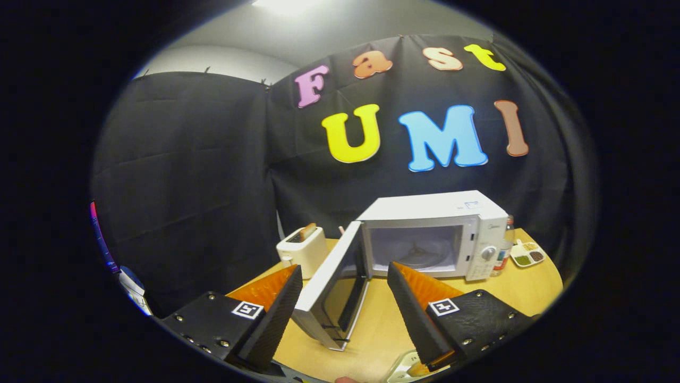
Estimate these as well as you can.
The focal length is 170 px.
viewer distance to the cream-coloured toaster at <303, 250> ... 54 cm
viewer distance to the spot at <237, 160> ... 83 cm
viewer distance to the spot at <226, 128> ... 74 cm
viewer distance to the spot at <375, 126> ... 74 cm
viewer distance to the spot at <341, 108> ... 80 cm
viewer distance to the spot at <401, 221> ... 40 cm
